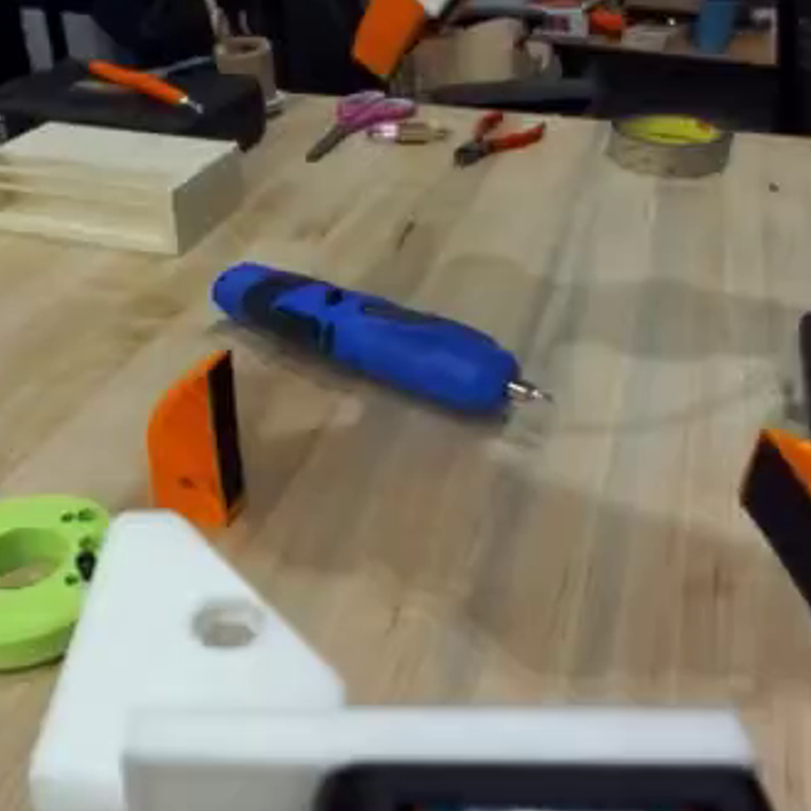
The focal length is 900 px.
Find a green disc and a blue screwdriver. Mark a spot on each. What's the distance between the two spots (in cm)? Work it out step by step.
Green disc: at (3, 573), depth: about 39.0 cm
Blue screwdriver: at (412, 351), depth: about 47.9 cm
Offset in the image plane: about 21.0 cm
Depth offset = 47.9 - 39.0 = 8.9 cm
Total distance = sqrt(offset in the image plane^2 + depth offset^2) = sqrt(21.0^2 + 8.9^2) = 22.8 cm
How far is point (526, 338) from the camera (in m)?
0.557
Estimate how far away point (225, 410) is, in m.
0.399
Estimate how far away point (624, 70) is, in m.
2.128
